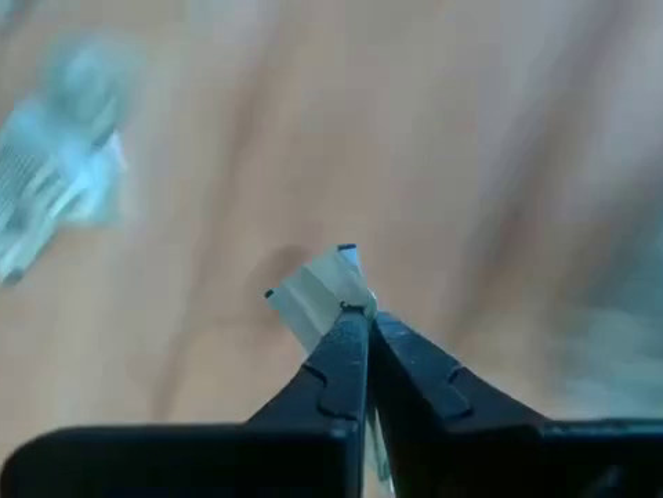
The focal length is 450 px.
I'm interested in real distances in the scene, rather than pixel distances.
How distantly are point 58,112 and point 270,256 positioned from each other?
0.080 metres

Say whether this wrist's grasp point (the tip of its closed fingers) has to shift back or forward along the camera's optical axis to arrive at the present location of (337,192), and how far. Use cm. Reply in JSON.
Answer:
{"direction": "forward", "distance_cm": 4.6}

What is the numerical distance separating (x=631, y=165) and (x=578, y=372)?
80mm

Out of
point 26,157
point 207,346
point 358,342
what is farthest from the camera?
point 207,346

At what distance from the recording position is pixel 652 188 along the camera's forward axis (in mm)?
159

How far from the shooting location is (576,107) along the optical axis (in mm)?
152

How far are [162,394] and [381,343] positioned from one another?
0.375ft

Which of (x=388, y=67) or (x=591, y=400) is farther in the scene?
(x=591, y=400)

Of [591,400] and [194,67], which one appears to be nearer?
[194,67]

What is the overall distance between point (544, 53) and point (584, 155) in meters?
0.038

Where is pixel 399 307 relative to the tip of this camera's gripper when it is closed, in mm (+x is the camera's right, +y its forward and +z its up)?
(15, 56, -3)

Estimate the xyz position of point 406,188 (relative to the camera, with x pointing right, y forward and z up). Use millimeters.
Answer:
(26, 155, 21)

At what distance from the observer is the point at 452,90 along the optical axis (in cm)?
14.9

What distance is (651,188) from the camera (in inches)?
6.27

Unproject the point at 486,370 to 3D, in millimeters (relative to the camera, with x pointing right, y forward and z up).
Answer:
(59, 172, -46)

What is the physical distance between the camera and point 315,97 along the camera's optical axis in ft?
0.484

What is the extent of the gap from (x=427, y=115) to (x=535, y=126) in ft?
0.123

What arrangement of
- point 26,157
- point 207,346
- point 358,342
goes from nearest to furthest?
point 358,342
point 26,157
point 207,346

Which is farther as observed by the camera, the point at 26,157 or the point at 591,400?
the point at 591,400

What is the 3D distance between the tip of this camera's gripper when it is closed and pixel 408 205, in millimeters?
61

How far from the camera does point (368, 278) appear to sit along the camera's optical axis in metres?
0.162

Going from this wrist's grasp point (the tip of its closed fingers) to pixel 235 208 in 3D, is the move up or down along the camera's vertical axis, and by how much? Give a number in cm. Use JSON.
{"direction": "up", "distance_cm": 3.3}

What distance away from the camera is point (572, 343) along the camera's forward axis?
17.1 centimetres

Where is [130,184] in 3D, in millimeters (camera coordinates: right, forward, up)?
(-68, 151, 22)

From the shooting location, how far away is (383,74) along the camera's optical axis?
0.147m

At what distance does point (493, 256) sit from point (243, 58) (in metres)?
0.109

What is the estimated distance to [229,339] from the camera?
0.164 m
